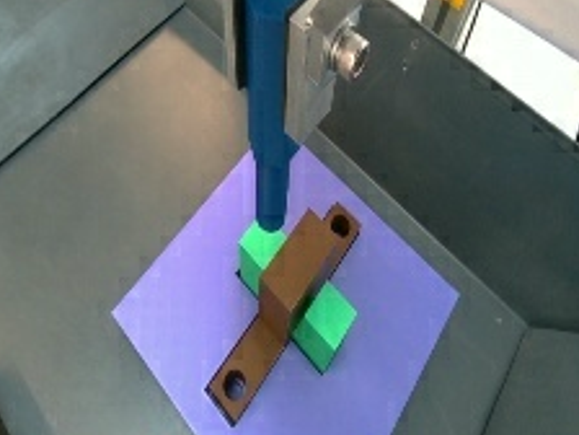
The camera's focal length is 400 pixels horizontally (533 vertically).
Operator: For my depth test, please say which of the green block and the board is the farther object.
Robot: board
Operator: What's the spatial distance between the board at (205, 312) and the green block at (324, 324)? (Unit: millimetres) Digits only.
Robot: 115
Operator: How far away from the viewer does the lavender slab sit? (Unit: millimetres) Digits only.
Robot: 373
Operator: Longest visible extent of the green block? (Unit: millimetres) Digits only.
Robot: 56
